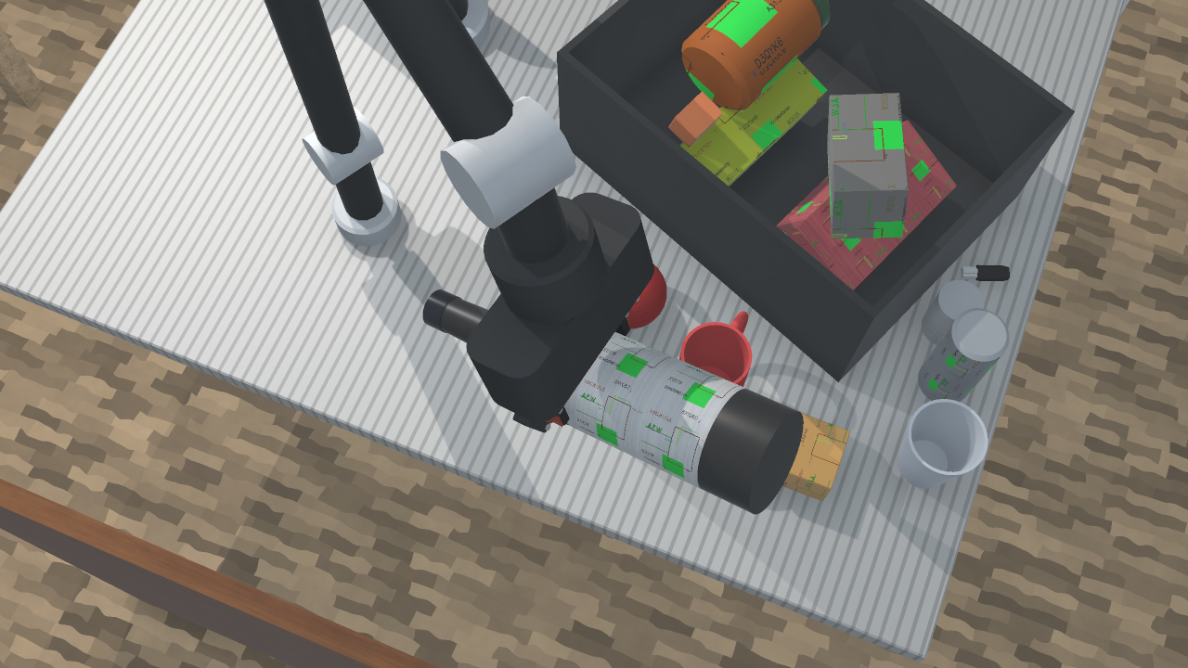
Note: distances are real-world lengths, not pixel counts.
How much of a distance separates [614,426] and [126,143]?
0.779m

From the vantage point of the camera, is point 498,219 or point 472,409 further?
point 472,409

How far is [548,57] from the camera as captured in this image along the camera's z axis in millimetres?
1401

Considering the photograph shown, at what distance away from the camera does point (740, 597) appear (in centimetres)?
206.6

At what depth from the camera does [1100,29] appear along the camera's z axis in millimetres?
1418

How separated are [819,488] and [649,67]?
0.514m

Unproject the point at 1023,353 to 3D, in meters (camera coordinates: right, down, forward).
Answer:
(0.775, 0.036, 2.230)

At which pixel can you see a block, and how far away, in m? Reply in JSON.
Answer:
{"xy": [695, 119], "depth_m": 1.194}

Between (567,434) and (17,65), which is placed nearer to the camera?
(567,434)

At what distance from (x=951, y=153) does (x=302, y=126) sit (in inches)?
28.18

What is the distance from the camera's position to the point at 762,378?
1.258 m

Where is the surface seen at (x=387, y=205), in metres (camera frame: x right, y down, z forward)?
(-0.216, -0.134, 1.291)

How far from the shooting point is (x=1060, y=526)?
2.112m

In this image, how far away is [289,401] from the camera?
1250mm

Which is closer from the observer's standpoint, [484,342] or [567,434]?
[484,342]

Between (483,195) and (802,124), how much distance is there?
0.768 metres

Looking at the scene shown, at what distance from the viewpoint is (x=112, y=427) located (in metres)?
2.172

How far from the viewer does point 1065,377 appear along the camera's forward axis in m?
2.214

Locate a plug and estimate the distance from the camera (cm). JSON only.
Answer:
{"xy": [986, 273], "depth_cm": 129.0}
